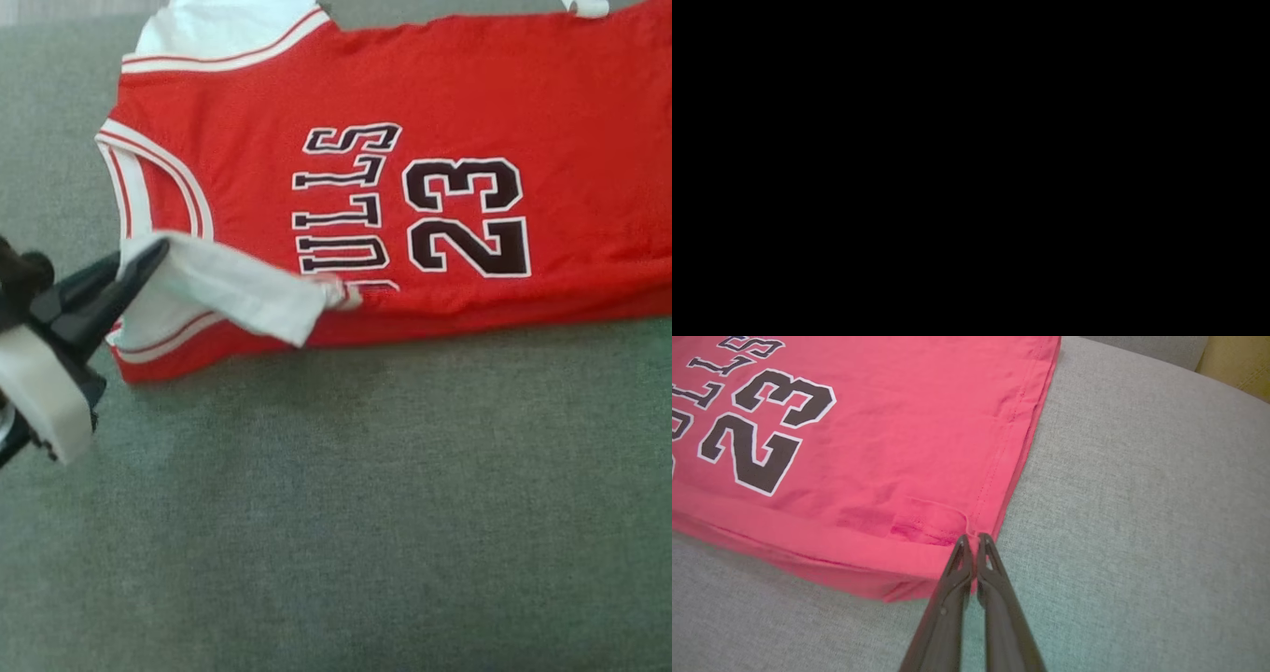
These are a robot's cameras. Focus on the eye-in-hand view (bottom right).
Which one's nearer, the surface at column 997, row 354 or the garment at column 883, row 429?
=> the garment at column 883, row 429
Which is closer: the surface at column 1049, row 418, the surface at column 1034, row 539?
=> the surface at column 1034, row 539
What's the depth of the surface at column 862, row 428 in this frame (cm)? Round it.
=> 16 centimeters
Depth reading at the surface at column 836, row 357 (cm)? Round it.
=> 19 centimeters
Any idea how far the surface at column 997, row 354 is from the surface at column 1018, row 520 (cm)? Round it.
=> 15 centimeters
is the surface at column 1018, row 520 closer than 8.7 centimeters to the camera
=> no
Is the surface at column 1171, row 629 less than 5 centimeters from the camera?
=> no
